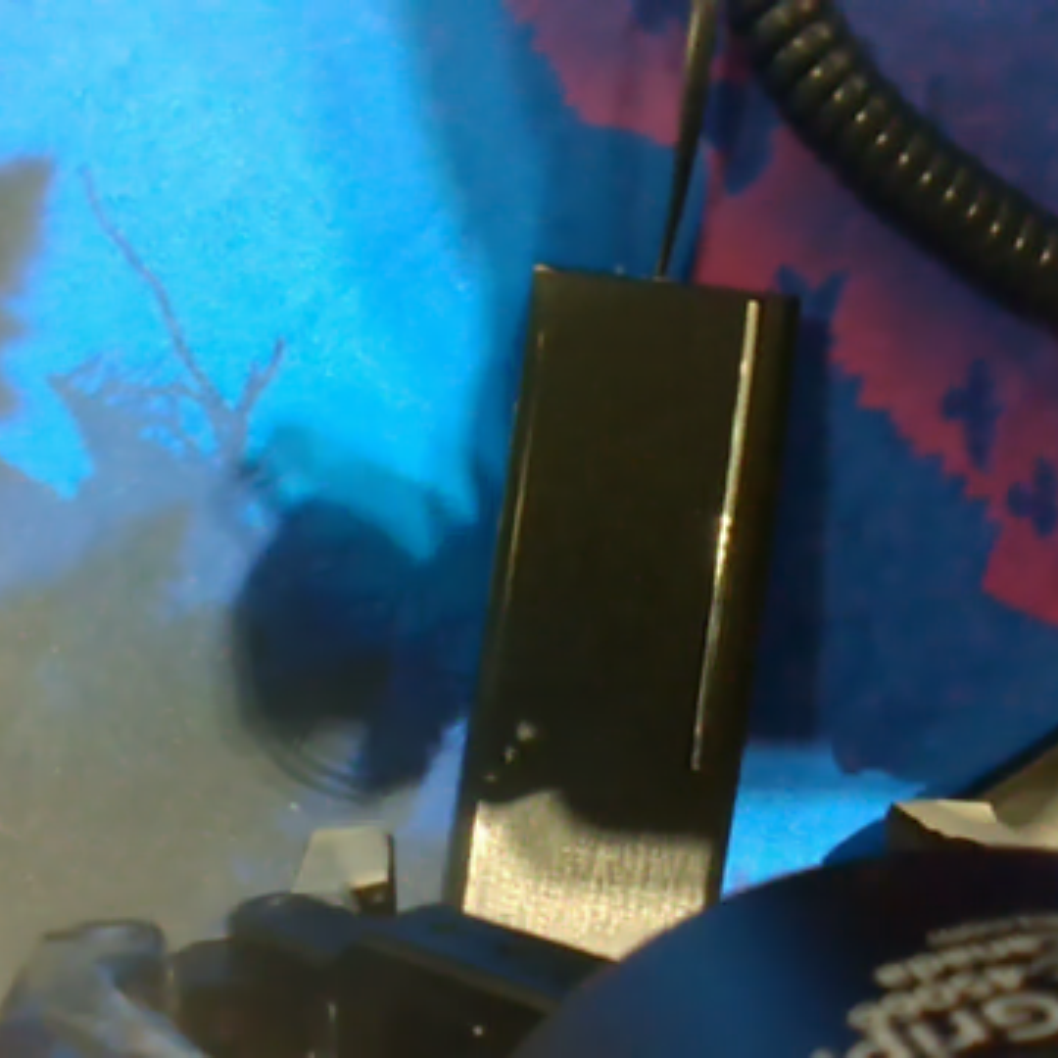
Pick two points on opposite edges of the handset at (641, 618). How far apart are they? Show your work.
Physical span ~ 4.4 cm
Endpoints: (492, 597), (754, 635)
Span in pixels = sqrt((754 - 492)**2 + (635 - 597)**2) = 265 px
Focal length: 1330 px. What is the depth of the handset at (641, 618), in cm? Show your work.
Depth = focal length * physical span / span in pixels = 1330 * 4.4 / 265 = 22.1 cm
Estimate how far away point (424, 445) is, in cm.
24.5
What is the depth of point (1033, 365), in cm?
23.7
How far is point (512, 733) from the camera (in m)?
0.221
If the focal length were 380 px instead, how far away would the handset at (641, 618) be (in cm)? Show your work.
Depth = focal length * physical span / span in pixels = 380 * 4.4 / 265 = 6.3 cm
